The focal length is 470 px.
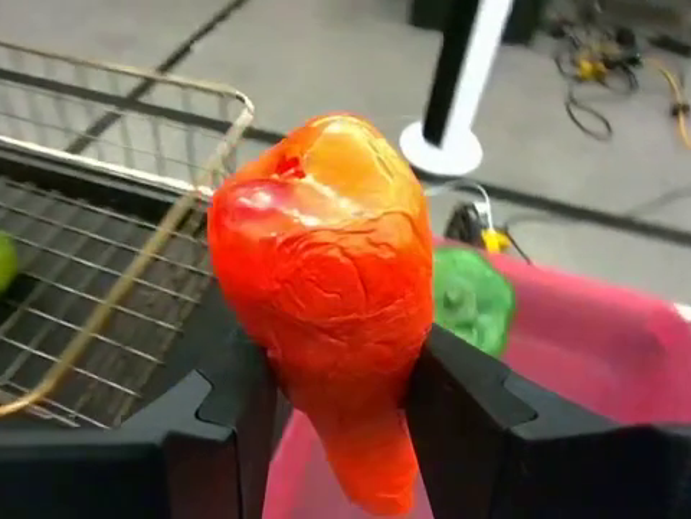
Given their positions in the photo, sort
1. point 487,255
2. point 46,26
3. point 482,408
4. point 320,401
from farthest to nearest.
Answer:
1. point 46,26
2. point 487,255
3. point 320,401
4. point 482,408

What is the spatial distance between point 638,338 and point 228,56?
2.242 metres

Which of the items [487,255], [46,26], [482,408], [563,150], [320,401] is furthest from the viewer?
[46,26]

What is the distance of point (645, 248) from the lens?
1617 millimetres

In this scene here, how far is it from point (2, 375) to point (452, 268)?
11.67 inches

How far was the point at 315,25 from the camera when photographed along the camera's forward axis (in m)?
2.386

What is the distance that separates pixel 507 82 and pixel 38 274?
89.20 inches

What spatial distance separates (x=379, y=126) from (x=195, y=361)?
1.715 metres

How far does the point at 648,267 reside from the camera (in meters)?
1.568

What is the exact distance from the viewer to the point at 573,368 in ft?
1.062

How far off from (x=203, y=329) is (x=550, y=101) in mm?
2197

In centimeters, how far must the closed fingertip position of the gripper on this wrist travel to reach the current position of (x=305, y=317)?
3.3

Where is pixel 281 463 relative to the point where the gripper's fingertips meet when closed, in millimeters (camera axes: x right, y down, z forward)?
(-34, 87, 129)

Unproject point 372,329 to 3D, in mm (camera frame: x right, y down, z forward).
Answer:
(4, 12, 81)

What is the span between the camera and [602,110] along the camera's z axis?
6.939 feet

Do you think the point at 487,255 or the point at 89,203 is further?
the point at 89,203

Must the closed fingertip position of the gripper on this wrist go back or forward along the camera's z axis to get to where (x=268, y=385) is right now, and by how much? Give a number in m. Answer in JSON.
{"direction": "back", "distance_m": 0.026}

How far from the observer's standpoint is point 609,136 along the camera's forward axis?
78.65 inches

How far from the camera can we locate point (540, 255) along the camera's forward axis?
1.562 m

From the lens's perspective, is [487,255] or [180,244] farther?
[180,244]

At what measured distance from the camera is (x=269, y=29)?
7.701 feet

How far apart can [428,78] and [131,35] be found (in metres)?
1.416

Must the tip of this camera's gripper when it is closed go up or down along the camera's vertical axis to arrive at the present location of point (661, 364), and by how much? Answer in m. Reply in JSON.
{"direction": "down", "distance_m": 0.042}

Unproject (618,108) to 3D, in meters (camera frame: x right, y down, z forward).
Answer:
(1.179, -0.654, 2.130)

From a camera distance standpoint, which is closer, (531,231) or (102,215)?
(102,215)

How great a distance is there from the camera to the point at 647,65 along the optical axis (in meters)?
2.375

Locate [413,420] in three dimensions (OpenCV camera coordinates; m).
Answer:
(0.013, 0.031, 0.092)
